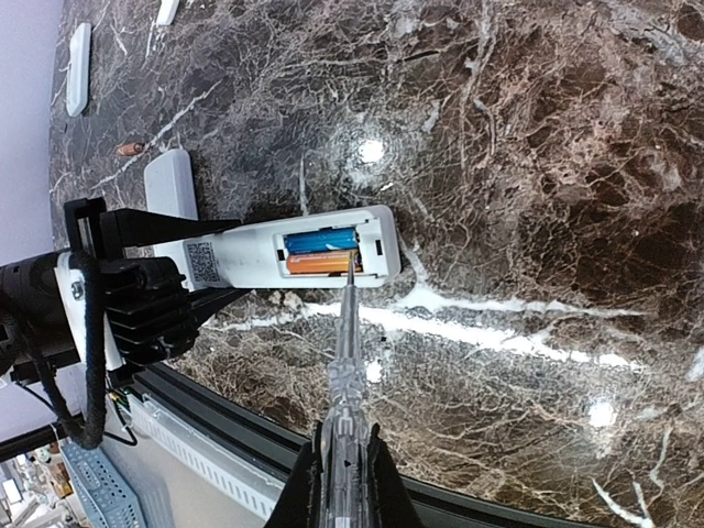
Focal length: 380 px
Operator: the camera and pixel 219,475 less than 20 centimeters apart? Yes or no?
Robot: No.
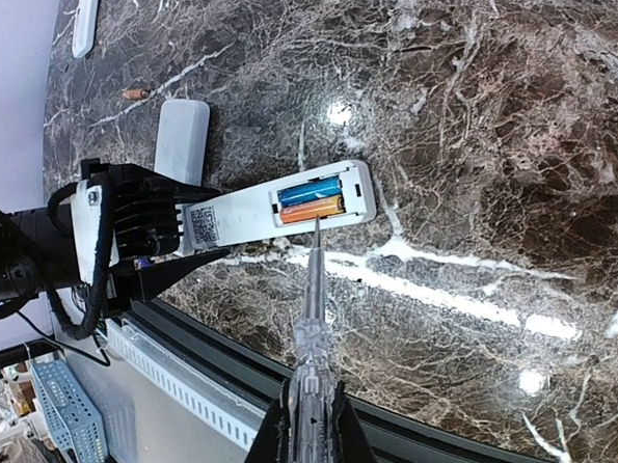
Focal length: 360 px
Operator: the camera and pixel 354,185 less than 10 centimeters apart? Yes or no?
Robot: No.
